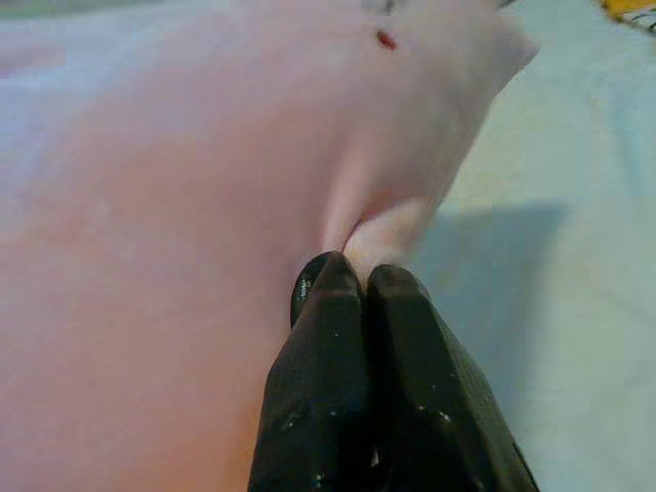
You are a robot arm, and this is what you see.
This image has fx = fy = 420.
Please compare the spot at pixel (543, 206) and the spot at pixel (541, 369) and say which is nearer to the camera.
the spot at pixel (541, 369)
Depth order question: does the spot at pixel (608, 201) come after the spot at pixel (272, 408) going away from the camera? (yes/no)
yes
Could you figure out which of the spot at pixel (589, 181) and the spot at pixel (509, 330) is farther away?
the spot at pixel (589, 181)
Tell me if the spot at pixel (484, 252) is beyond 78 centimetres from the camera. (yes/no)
no
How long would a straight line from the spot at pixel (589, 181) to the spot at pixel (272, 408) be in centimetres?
42.0 centimetres
